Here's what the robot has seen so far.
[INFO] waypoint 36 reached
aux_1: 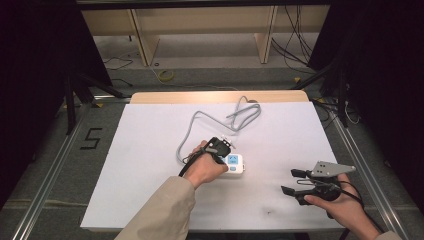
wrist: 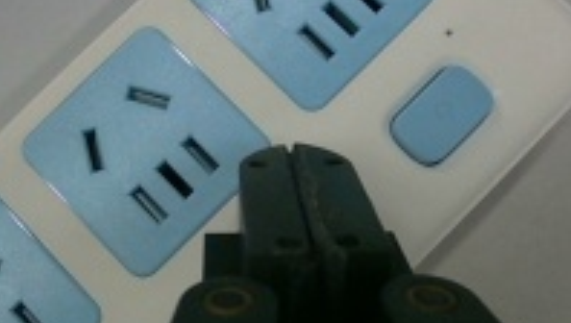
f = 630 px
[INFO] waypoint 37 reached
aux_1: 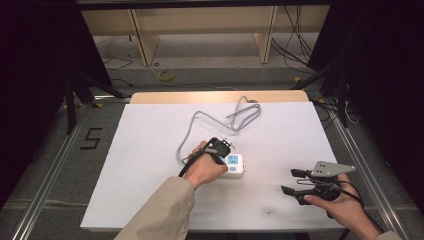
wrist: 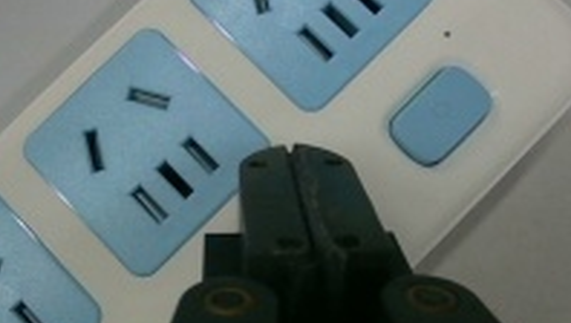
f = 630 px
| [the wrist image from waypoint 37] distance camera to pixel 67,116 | 115 millimeters. |
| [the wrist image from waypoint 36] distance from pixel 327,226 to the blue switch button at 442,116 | 46 millimeters. |
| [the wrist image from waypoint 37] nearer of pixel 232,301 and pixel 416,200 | Pixel 232,301. |
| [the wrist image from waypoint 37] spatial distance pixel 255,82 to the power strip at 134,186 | 29 millimeters. |
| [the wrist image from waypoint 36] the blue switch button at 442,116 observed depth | 114 millimeters. |
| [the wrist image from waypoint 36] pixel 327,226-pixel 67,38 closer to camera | Pixel 327,226. |
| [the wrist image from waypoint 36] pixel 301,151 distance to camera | 108 millimeters. |
